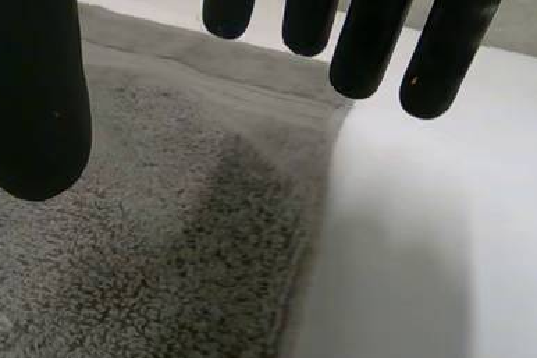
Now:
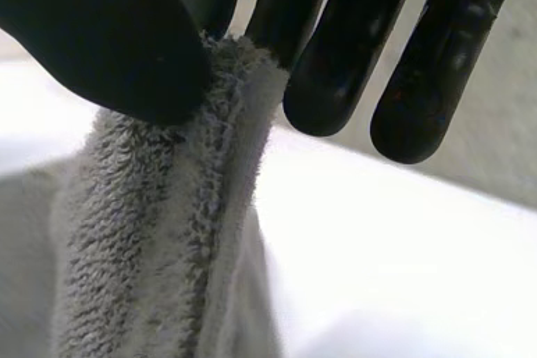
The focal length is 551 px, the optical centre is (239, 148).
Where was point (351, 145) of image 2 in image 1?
out of view
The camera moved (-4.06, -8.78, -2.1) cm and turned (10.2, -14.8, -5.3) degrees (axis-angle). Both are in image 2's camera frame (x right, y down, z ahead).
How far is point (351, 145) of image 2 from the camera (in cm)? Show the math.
Match in image 1: out of view, so can't triangulate
Estimated depth ≈ 66.8 cm
